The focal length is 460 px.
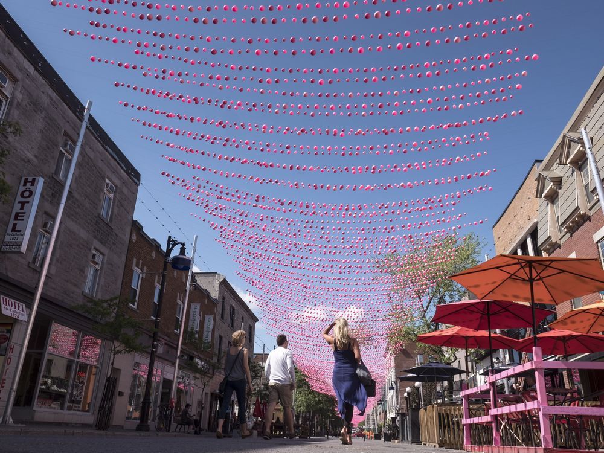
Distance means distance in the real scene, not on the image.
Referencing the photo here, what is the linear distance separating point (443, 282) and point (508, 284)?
2228cm

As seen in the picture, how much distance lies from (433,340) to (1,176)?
10987mm

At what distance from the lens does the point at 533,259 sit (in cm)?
604

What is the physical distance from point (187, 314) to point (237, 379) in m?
20.6

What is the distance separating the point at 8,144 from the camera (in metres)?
12.7

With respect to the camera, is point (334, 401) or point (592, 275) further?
point (334, 401)

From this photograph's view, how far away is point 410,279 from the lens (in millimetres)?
27078

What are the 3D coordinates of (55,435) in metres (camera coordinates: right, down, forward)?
(-4.64, 3.94, 8.65)

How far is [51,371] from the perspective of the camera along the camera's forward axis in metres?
14.3

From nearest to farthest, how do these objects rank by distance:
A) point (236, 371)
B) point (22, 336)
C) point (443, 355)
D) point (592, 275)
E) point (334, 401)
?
point (592, 275), point (236, 371), point (22, 336), point (443, 355), point (334, 401)

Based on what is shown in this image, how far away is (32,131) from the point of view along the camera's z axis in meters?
13.8

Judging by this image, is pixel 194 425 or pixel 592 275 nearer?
pixel 592 275

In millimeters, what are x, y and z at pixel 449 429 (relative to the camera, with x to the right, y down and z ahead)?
(3303, 4565, 10297)

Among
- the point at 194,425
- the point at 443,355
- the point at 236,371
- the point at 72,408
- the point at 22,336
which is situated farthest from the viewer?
the point at 443,355

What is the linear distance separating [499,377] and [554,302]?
67.1 inches

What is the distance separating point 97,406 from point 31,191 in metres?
8.34

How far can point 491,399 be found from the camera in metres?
6.71

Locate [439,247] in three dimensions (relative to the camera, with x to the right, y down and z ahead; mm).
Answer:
(8158, 1237, 27219)

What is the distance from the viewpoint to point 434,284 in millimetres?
27531

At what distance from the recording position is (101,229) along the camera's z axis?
17.7 m

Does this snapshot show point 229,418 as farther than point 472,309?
Yes

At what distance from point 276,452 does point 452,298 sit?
1025 inches

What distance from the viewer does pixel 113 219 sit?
18797 millimetres
